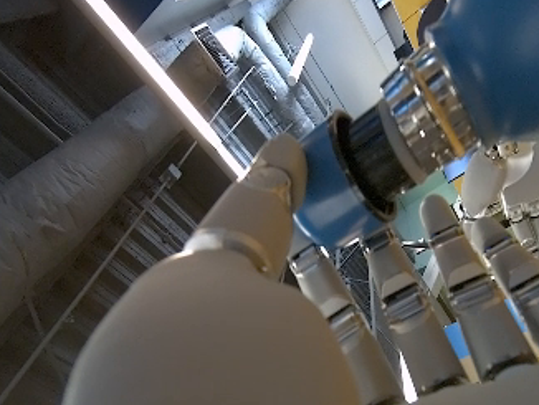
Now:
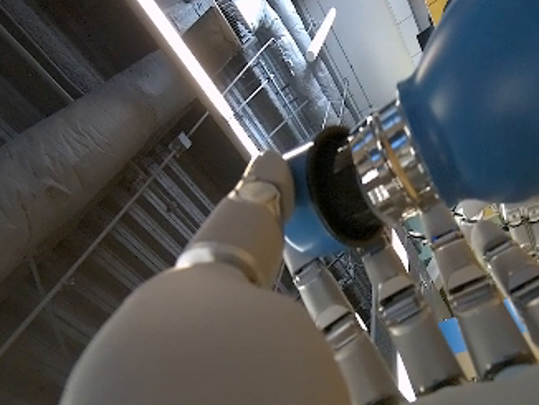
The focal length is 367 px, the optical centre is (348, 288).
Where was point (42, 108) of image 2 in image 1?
[31, 152]
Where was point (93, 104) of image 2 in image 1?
[82, 143]
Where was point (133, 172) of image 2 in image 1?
[125, 207]
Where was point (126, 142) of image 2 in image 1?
[117, 178]
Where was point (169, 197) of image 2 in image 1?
[162, 229]
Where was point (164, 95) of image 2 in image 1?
[152, 128]
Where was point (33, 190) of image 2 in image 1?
[28, 232]
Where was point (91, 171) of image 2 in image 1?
[85, 208]
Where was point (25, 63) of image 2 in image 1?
[13, 110]
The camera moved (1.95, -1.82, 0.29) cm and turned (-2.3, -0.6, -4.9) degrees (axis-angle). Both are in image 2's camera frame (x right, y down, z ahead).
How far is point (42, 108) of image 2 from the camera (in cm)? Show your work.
In image 1: (31, 152)
Lens distortion: small, but non-square pixels can throw off triangulation
Depth by eye ≈ 270.4 cm
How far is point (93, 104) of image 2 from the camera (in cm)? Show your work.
In image 1: (82, 143)
Lens distortion: small, but non-square pixels can throw off triangulation
Depth by eye ≈ 218.4 cm
